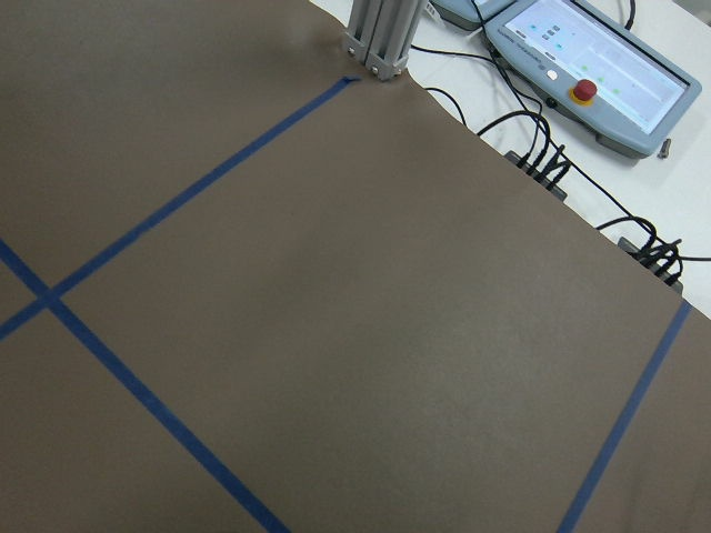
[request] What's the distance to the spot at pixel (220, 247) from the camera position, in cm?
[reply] 42 centimetres from the camera.
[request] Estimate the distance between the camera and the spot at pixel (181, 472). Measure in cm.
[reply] The depth is 35 centimetres.
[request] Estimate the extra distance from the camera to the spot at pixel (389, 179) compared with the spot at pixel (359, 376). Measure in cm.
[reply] I'd say 9 centimetres.
